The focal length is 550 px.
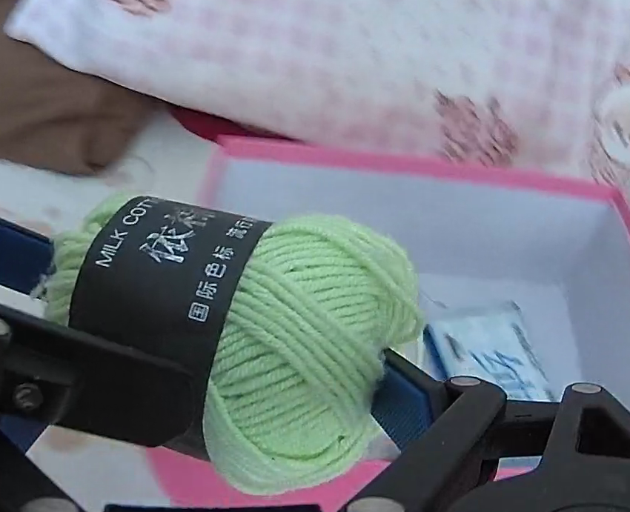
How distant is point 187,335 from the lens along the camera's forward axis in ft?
0.380

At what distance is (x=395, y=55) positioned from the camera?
17.86 inches

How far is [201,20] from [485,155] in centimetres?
26.9

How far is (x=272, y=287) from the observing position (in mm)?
118

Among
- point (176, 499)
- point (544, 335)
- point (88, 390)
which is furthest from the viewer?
point (544, 335)

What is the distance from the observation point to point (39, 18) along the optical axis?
42.0 cm

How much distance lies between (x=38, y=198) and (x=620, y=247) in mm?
471

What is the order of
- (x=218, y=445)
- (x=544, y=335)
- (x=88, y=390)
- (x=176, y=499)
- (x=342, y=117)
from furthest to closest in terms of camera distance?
(x=342, y=117) > (x=544, y=335) > (x=176, y=499) > (x=218, y=445) > (x=88, y=390)

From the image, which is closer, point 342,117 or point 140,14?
point 140,14

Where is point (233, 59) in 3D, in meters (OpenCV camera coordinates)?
(-0.064, -0.162, 0.431)

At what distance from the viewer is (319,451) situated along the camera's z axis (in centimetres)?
12.1

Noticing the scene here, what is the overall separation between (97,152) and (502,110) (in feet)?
1.200

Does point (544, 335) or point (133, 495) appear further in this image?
point (544, 335)

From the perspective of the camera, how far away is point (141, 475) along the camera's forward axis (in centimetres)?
30.1

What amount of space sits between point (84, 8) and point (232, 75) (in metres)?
0.143

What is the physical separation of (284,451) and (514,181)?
29.3 cm

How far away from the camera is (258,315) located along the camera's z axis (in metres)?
0.116

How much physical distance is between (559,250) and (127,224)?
1.187ft

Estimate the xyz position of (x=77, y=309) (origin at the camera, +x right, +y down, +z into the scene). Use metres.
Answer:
(-0.055, 0.013, 0.120)

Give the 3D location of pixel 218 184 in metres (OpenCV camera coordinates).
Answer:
(-0.061, -0.045, 0.343)

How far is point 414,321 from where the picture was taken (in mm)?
134

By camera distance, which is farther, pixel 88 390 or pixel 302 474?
pixel 302 474

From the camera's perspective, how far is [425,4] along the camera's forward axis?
0.441 m
